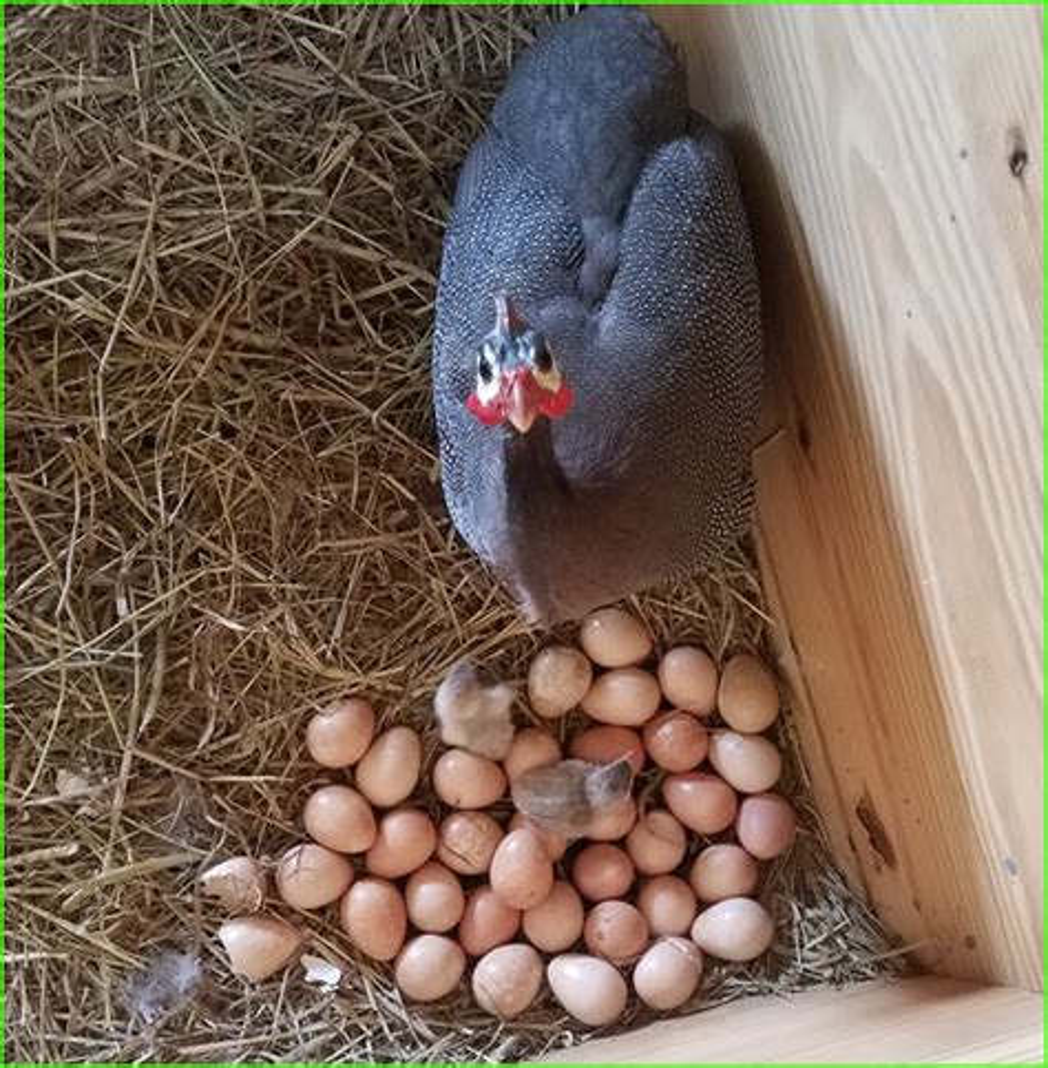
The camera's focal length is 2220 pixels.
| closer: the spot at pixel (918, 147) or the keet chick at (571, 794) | the spot at pixel (918, 147) |
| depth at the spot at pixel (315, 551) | 4.7 ft |
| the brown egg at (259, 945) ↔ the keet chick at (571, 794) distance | 0.7 ft |
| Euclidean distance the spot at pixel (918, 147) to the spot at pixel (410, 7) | 1.4 ft |
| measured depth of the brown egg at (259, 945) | 4.5 ft |
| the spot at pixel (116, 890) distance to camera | 4.5 ft |
